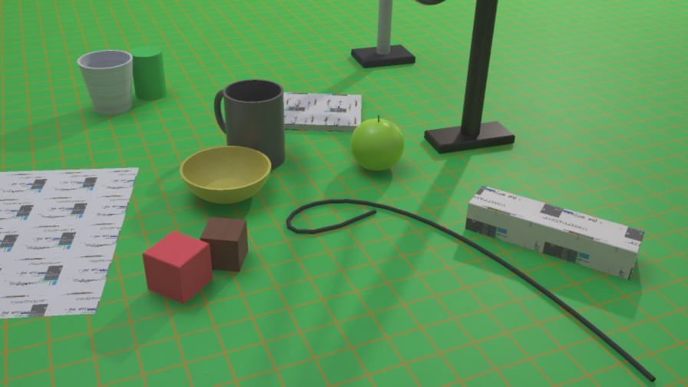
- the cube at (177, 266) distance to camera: 68 cm
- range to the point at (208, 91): 116 cm
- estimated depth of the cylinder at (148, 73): 110 cm
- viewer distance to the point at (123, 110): 108 cm
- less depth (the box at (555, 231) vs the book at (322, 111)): the box
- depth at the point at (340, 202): 87 cm
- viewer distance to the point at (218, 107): 97 cm
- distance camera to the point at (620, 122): 110 cm
